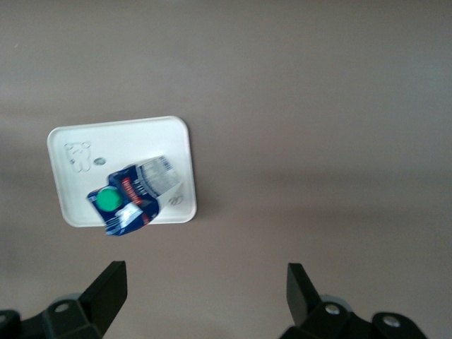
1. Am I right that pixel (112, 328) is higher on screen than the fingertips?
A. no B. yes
A
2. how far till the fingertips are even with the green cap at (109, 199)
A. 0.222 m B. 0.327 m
A
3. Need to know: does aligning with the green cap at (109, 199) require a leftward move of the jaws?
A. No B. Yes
B
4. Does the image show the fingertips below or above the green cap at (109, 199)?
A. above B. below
B
